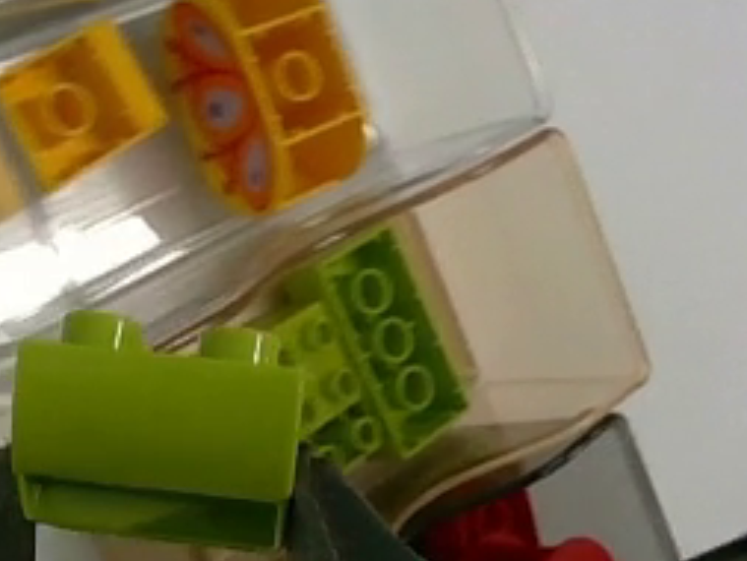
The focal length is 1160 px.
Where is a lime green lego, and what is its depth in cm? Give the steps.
Position in the image: (137, 444)
Edges: (14, 415), (296, 444)
Span in pixels = √((296 − 14)² + (444 − 415)²) = 283 px
True span ≈ 3.2 cm
Distance = focal length × true span ÷ span in pixels = 1160 × 3.2 ÷ 283 = 13.1 cm
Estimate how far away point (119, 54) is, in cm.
30.1
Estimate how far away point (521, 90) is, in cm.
41.3
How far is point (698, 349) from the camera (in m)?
0.454
